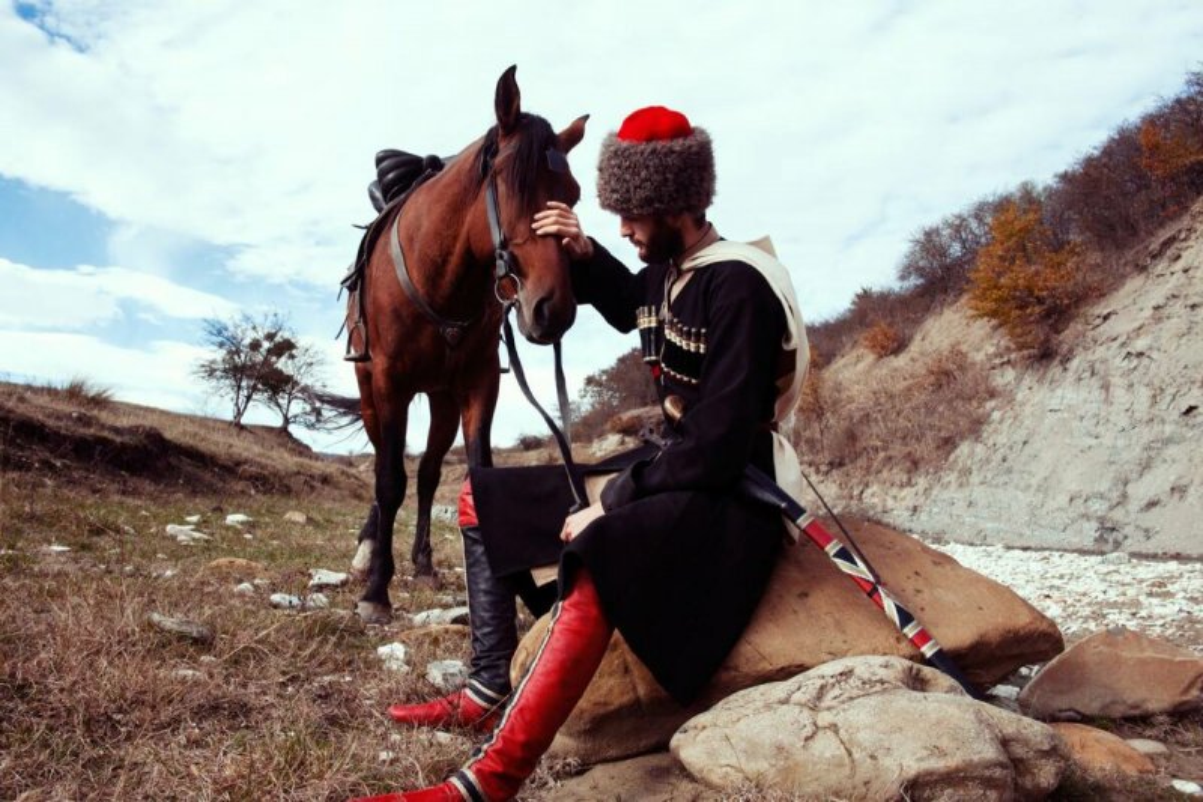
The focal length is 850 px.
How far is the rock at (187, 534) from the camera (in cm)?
742.4
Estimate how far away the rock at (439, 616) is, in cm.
439.1
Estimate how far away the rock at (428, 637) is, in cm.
380.3
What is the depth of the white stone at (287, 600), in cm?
448.0
